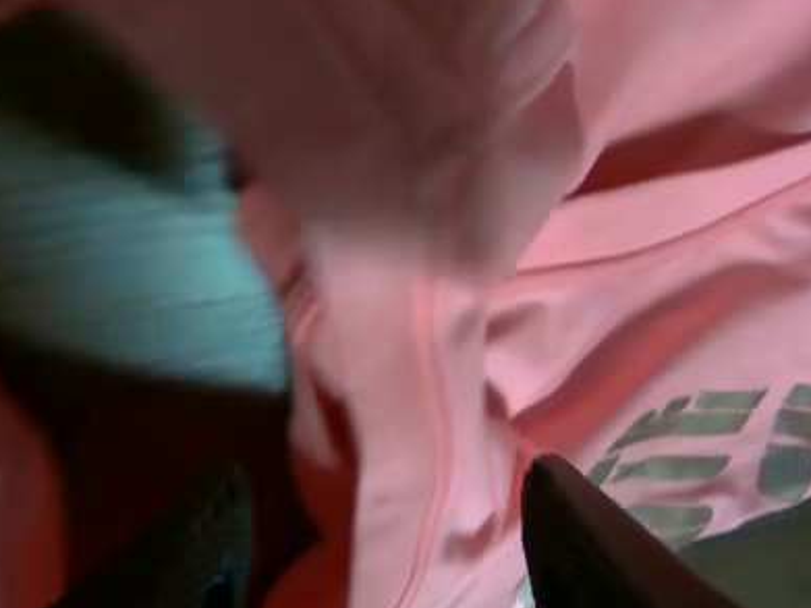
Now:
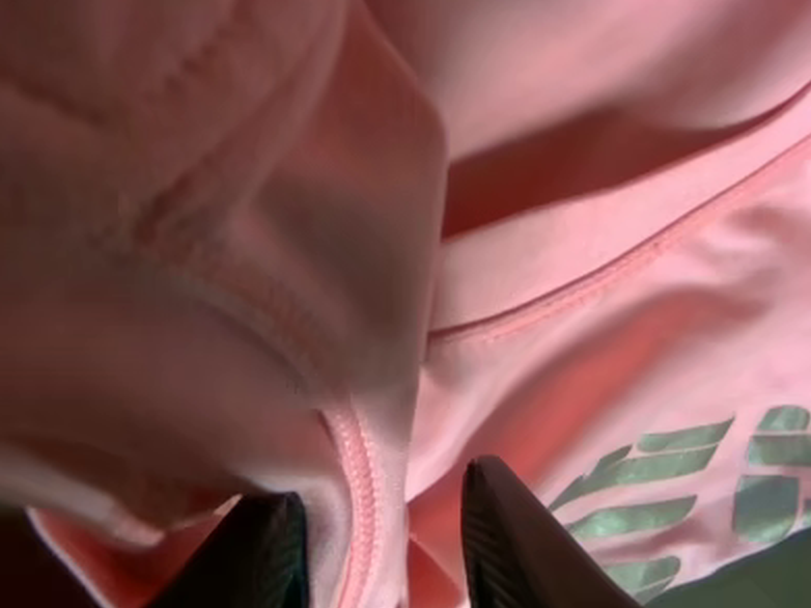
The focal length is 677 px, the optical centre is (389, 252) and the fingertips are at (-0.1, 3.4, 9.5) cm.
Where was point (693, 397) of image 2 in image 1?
[743, 358]
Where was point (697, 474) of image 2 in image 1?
[734, 435]
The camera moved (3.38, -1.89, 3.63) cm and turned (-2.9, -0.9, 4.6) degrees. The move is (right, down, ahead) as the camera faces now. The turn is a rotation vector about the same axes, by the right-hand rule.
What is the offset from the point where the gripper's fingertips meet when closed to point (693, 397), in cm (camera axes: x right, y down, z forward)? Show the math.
Match in image 1: (743, 358)
Lens distortion: small
Without the rotation = (743, 358) rotated by (2.9, 0.9, -4.6) degrees = (761, 295)
Parallax in y = 295 - 397 = -102 px
Pixels from centre = 295 - 252 = 43 px
Depth = (focal length × move down - pixels from centre × move ahead) / parallax = (677 × (-1.89) - 43 × 3.63) / (-102) = (-1279.53 - 156.09) / (-102) = -1435.62 / (-102) = 14.1 cm
Right of the camera = (x - centre x) × depth / focal length = (693 - 389) × 14.1 / 677 = 6.3 cm
Down from the camera = (y - centre y) × depth / focal length = (397 - 252) × 14.1 / 677 = 3.0 cm
From the fingertips = (right, down, depth) - fingertips = (6.3, 3.0, 14.1) - (-0.1, 3.4, 9.5) = (6.4, -0.4, 4.6) cm
Would the fingertips close on that exact spot? no
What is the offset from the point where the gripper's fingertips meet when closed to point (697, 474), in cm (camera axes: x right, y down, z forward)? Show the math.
Match in image 1: (734, 435)
Lens distortion: small
Without the rotation = (734, 435) rotated by (2.9, 0.9, -4.6) degrees = (756, 372)
Parallax in y = 372 - 474 = -102 px
Pixels from centre = 372 - 252 = 120 px
Depth = (focal length × move down - pixels from centre × move ahead) / parallax = (677 × (-1.89) - 120 × 3.63) / (-102) = (-1279.53 - 435.6) / (-102) = -1715.13 / (-102) = 16.8 cm
Right of the camera = (x - centre x) × depth / focal length = (697 - 389) × 16.8 / 677 = 7.6 cm
Down from the camera = (y - centre y) × depth / focal length = (474 - 252) × 16.8 / 677 = 5.5 cm
From the fingertips = (right, down, depth) - fingertips = (7.6, 5.5, 16.8) - (-0.1, 3.4, 9.5) = (7.7, 2.1, 7.3) cm
Would the fingertips close on that exact spot? no
